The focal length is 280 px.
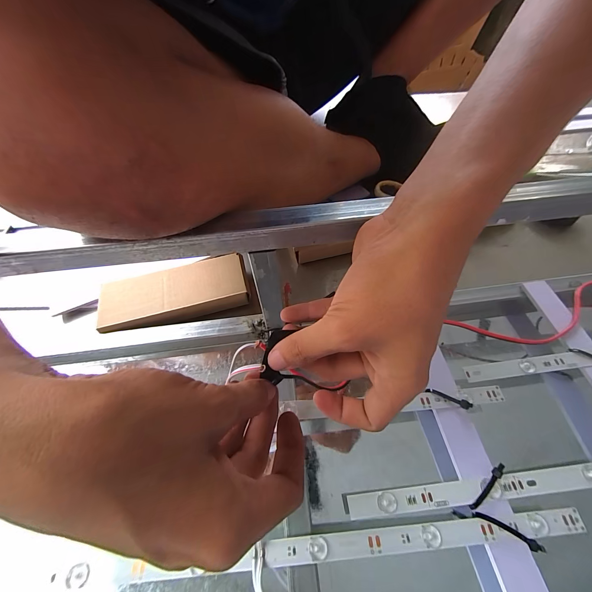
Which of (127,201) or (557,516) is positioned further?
(557,516)

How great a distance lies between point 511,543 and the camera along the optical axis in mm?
186

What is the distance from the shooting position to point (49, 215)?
0.122 metres

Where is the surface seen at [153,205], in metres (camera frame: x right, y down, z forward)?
(-0.069, -0.044, 0.134)

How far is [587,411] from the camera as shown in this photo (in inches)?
10.46

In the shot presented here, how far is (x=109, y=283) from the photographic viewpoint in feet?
1.019

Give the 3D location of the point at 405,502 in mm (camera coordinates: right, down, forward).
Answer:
(80, 150, 202)

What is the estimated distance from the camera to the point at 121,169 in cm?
11.7

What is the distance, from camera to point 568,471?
0.676 ft

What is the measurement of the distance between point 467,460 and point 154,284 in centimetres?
33.6

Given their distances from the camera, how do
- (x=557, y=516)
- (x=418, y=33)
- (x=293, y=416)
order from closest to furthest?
(x=293, y=416)
(x=557, y=516)
(x=418, y=33)

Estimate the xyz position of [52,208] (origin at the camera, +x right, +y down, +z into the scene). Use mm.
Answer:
(-104, -37, 119)

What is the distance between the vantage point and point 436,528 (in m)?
0.190

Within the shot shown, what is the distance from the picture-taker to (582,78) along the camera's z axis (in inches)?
5.00

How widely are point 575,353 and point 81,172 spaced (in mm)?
387

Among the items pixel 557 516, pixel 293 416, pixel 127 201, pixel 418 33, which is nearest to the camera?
pixel 127 201

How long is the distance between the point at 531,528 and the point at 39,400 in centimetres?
29.2

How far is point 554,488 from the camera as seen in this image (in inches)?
7.90

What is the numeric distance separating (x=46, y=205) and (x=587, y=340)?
0.414 meters

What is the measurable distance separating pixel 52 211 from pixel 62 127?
3.6 cm

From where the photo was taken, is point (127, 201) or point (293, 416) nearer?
point (127, 201)

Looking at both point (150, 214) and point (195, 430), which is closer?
point (195, 430)

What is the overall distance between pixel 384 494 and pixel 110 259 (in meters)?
0.254
